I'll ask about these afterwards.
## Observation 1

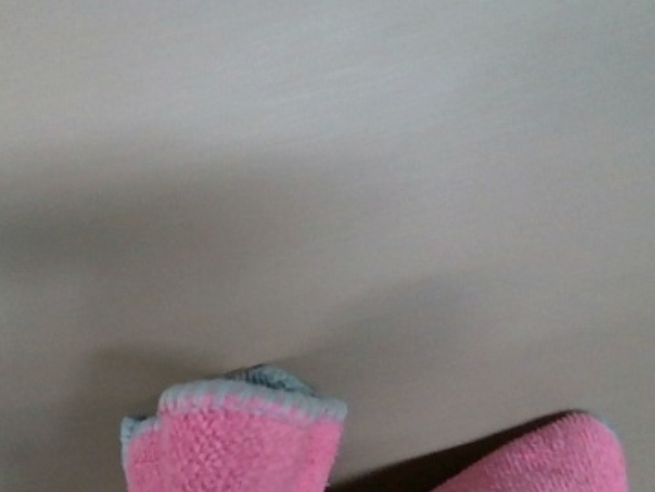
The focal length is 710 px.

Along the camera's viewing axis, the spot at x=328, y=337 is 0.205 m out.
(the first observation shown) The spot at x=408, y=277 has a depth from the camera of 0.207 m.
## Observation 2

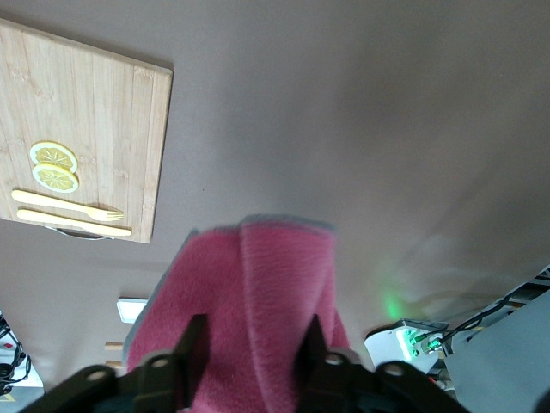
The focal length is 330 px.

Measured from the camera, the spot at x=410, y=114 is 0.454 m away.
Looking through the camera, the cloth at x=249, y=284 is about 0.152 m away.
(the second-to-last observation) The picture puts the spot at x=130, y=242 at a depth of 0.193 m.
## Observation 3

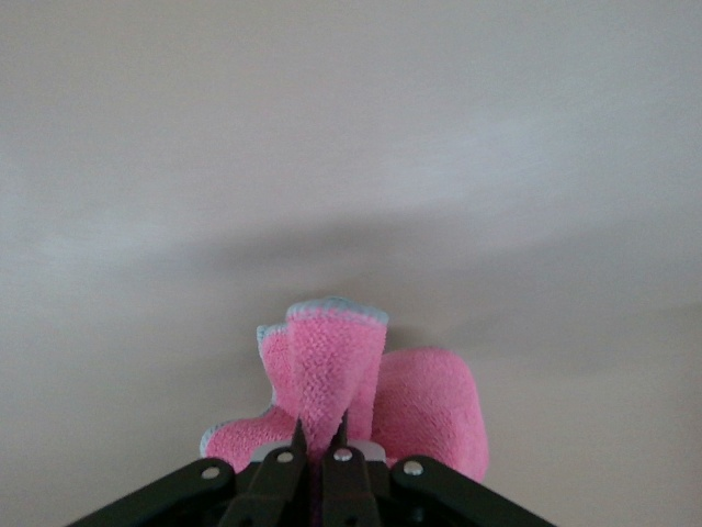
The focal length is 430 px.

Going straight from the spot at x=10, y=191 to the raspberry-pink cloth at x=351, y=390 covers 0.400 m.
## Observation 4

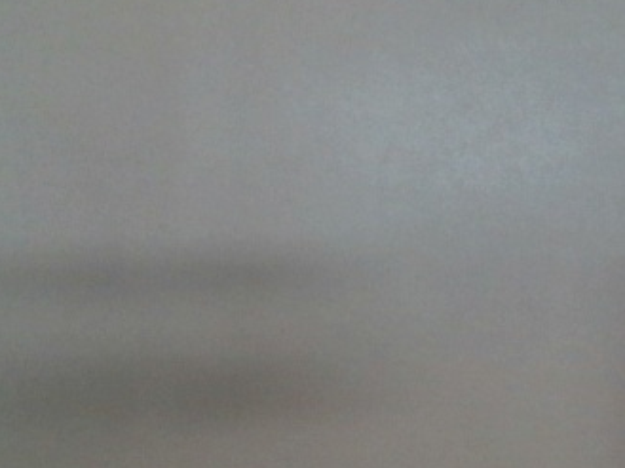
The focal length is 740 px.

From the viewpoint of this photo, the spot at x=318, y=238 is 0.562 m away.
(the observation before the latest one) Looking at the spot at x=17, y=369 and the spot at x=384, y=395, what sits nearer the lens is the spot at x=384, y=395.
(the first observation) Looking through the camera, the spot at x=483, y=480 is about 0.197 m away.
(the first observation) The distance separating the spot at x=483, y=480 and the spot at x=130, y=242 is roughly 0.119 m.
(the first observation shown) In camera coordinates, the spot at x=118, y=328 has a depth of 0.195 m.
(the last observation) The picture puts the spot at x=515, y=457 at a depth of 0.564 m.
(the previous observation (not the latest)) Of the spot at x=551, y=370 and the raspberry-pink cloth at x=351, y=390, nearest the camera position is the raspberry-pink cloth at x=351, y=390.
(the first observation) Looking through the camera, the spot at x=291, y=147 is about 0.197 m away.
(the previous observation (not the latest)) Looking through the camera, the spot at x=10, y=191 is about 0.377 m away.
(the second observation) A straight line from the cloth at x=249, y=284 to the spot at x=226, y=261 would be 0.024 m long.
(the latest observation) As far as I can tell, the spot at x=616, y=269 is 0.554 m from the camera.
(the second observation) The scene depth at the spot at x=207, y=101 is 0.429 m.
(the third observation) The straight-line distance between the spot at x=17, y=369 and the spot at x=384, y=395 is 0.393 m.
